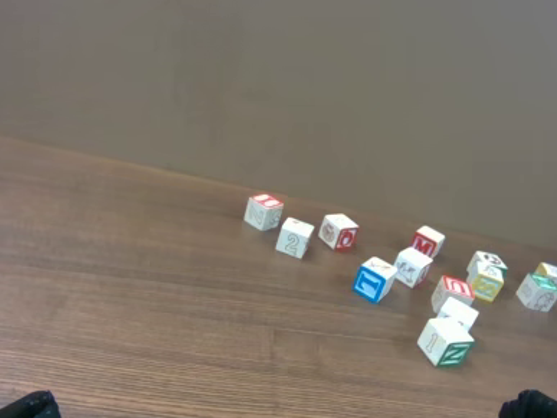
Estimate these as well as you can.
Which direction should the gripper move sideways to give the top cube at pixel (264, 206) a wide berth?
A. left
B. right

B

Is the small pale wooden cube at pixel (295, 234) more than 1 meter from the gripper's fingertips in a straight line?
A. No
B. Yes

A

